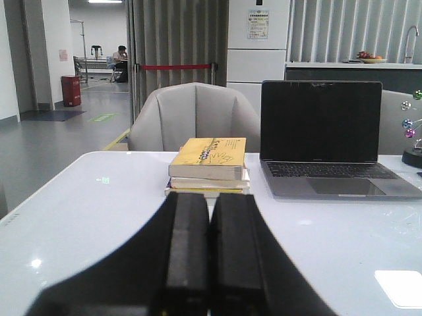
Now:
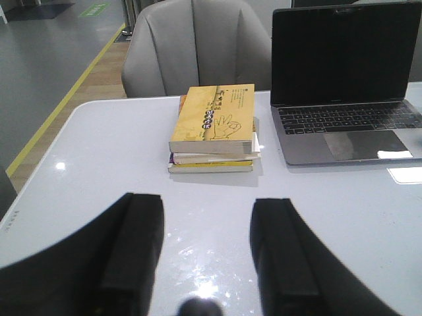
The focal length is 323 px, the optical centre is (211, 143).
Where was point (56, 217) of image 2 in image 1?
[54, 219]
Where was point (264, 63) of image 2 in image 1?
[254, 137]
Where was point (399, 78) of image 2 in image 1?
[370, 144]
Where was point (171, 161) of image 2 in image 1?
[168, 186]
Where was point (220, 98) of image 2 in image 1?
[216, 144]
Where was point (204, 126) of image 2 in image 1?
[200, 158]
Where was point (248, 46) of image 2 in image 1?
[242, 124]
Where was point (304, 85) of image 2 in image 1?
[289, 143]
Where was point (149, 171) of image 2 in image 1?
[146, 195]
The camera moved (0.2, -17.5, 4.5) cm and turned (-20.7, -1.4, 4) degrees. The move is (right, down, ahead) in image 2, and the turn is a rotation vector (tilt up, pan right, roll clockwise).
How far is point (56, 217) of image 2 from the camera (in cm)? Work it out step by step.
Match in image 1: (54, 219)
Lens distortion: small
With the camera's turn undone = (54, 219) rotated by (20.7, 1.4, -4) degrees = (69, 111)
Parallax in y = 111 - 217 = -106 px
Pixels from centre = 111 - 143 = -32 px
Depth = (focal length · move down - pixels from centre · move ahead) / parallax = (323 · (-17.5) - (-32) · 4.5) / (-106) = (-5652.5 - (-144)) / (-106) = -5508.5 / (-106) = 52.0 cm
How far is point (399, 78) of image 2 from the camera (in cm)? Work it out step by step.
Match in image 1: (370, 144)
Lens distortion: small
With the camera's turn undone = (370, 144) rotated by (20.7, 1.4, -4) degrees = (388, 8)
Parallax in y = 8 - 78 = -70 px
Pixels from centre = 8 - 143 = -135 px
Depth = (focal length · move down - pixels from centre · move ahead) / parallax = (323 · (-17.5) - (-135) · 4.5) / (-70) = (-5652.5 - (-607.5)) / (-70) = -5045 / (-70) = 72.1 cm
